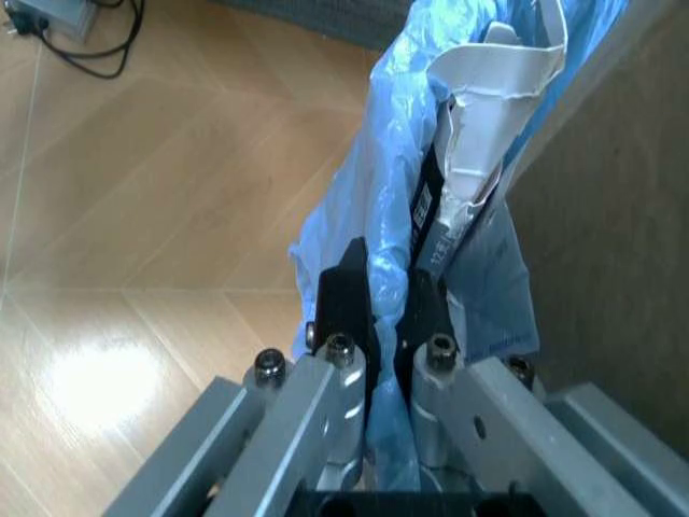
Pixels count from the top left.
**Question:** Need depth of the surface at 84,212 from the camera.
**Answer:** 739 millimetres

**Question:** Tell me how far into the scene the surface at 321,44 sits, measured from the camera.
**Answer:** 1025 millimetres

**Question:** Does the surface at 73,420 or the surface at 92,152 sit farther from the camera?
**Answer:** The surface at 92,152

